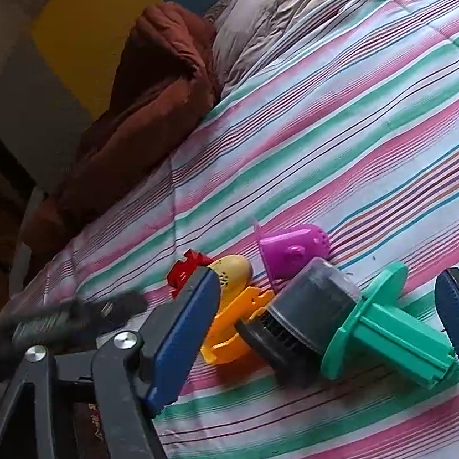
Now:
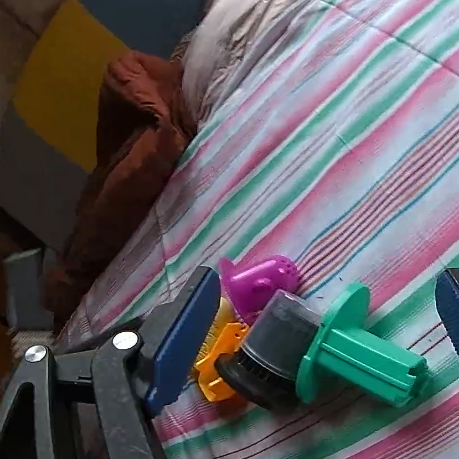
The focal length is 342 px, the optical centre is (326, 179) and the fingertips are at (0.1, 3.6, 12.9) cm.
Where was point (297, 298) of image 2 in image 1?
[335, 268]
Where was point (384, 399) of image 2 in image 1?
[420, 378]
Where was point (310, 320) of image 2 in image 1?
[348, 292]
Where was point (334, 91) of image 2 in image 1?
[385, 78]
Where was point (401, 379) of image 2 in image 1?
[442, 359]
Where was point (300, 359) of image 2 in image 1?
[334, 330]
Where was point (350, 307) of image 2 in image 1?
[390, 284]
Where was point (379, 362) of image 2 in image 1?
[421, 341]
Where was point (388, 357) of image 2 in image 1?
[430, 337]
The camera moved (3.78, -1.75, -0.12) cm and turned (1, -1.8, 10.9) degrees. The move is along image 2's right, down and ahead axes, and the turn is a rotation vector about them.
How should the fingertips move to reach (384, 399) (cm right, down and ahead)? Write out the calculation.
Match in image 1: (420, 378)
Lens distortion: too large to triangulate
Estimated depth ≈ 13.5 cm
Right of the camera ≈ 2.7 cm
Down from the camera ≈ 10.4 cm
Offset = (right, down, depth) − fingertips = (2.7, 10.4, 13.5) − (0.1, 3.6, 12.9) = (2.6, 6.8, 0.6) cm
Is that point where the fingertips would close? no
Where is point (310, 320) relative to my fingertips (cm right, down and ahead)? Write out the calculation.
Match in image 1: (348, 292)
Lens distortion: small
Corrected for the turn = (348, 292) rotated by (-1, 1.8, -10.9) degrees = (381, 292)
Shift in x = 381 − 310 = 71 px
Pixels from centre = 381 − 326 = 55 px
Depth = (focal length × move right − pixels from centre × move ahead) / shift = (342 × 3.78 − 55 × (-0.12)) / 71 = (1292.76 − (-6.6)) / 71 = 1299.36 / 71 = 18.3 cm
Right of the camera ≈ -0.9 cm
Down from the camera ≈ 8.1 cm
Offset = (right, down, depth) − fingertips = (-0.9, 8.1, 18.3) − (0.1, 3.6, 12.9) = (-1.0, 4.5, 5.4) cm
Is that point where the fingertips would close? no
